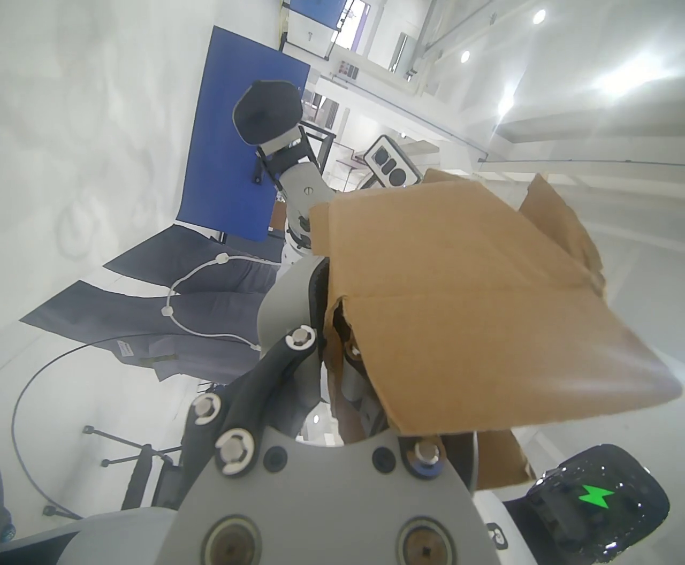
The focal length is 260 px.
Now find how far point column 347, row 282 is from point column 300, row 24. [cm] 592.5cm
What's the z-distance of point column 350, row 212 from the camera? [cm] 12.2cm
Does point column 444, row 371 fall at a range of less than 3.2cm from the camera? no
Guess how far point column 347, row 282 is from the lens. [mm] 92mm
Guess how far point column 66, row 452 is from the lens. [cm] 129.2cm
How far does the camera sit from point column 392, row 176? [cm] 27.2cm
